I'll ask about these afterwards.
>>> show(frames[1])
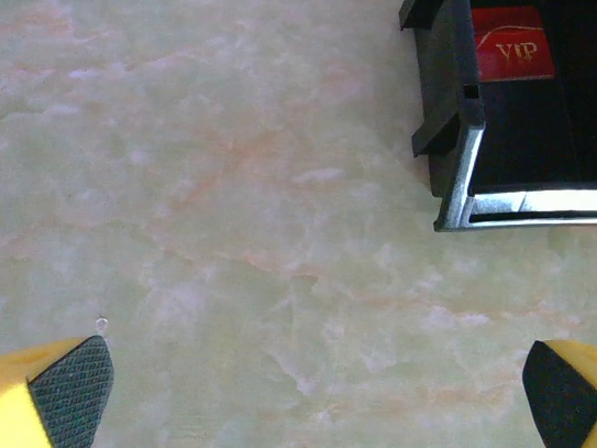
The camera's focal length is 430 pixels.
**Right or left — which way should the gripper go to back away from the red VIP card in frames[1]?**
Left.

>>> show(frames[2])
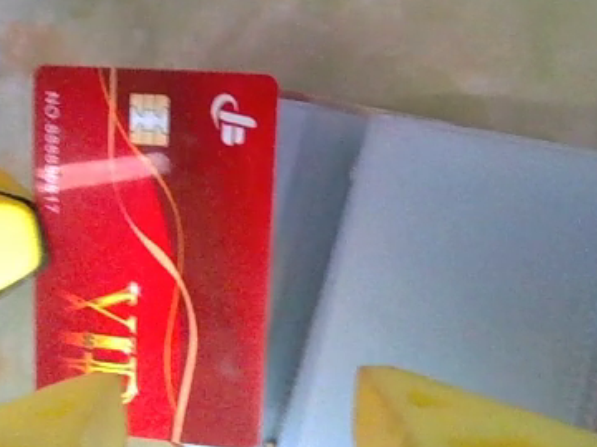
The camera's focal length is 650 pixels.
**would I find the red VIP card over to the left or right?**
Left.

